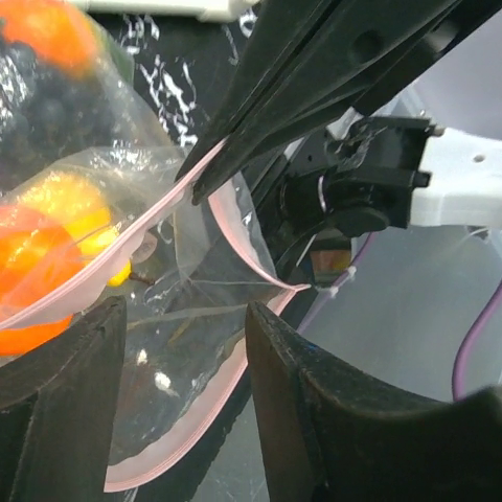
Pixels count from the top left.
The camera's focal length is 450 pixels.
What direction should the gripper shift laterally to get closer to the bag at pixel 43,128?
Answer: left
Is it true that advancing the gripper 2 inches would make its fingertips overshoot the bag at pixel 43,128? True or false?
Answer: false
